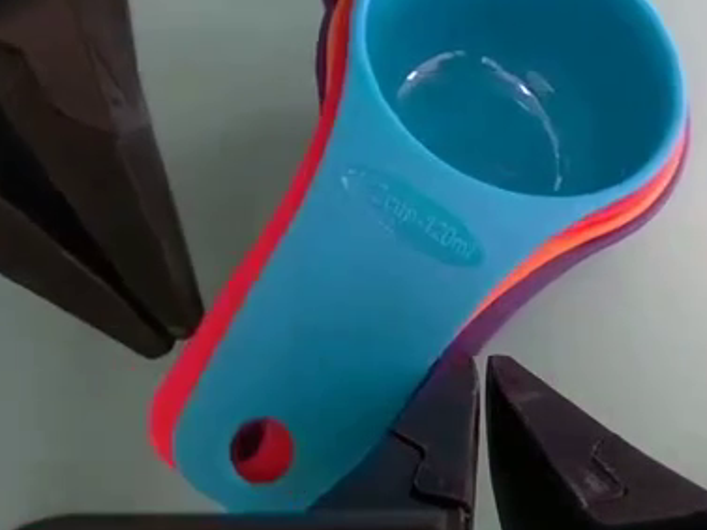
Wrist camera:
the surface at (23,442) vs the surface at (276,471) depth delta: 4.7 centimetres
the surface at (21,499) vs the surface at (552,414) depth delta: 6.0 centimetres
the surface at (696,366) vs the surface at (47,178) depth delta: 7.5 centimetres
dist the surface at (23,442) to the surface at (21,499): 1.2 centimetres
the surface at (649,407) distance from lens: 15.6 centimetres
